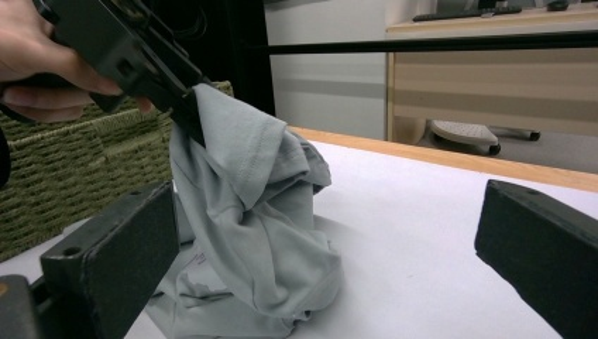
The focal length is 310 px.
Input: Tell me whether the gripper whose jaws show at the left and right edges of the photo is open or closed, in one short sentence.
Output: The gripper is open.
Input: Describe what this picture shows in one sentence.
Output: A hand at the upper left holds a black gripping tool that is pinching a crumpled grey cloth on a white tabletop, next to a green woven basket, with the black jaws of another gripper at the left and right edges.
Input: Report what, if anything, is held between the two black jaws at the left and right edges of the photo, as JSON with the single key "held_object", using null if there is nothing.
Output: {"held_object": null}
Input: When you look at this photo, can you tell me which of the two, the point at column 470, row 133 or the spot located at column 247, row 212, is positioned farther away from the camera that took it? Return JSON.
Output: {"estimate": "point at column 470, row 133"}
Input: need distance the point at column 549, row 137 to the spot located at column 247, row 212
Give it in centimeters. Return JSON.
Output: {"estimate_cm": 224.6}
